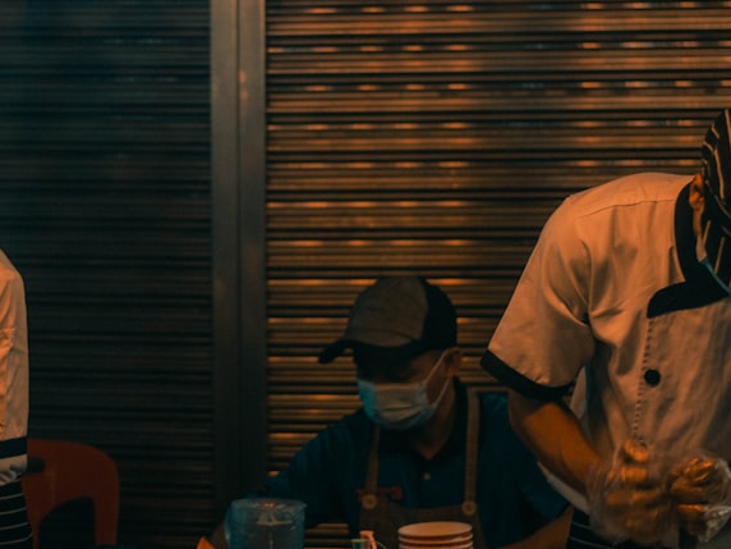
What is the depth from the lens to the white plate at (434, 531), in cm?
284.6
